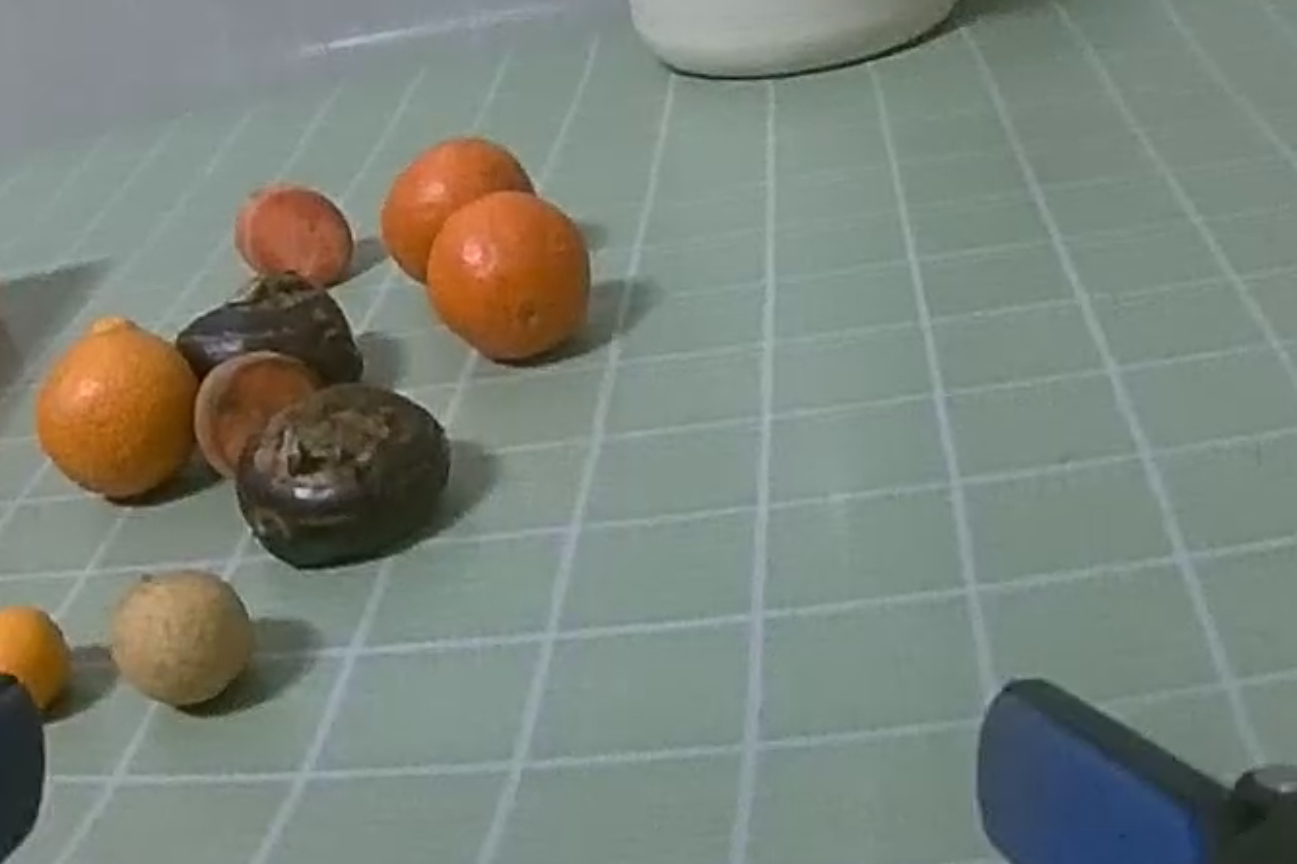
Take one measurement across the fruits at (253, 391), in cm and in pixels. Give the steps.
Actual span: about 2.8 cm
Edge pixels: (199, 447), (287, 357)
Span in pixels = sqrt((287 - 199)^2 + (447 - 357)^2) = 126 px
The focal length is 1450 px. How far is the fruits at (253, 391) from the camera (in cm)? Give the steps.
Depth = focal length * actual span / span in pixels = 1450 * 2.8 / 126 = 32.2 cm
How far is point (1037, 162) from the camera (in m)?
0.386
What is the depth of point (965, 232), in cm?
35.6
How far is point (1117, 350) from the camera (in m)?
0.287
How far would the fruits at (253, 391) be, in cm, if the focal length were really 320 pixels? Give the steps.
Depth = focal length * actual span / span in pixels = 320 * 2.8 / 126 = 7.1 cm
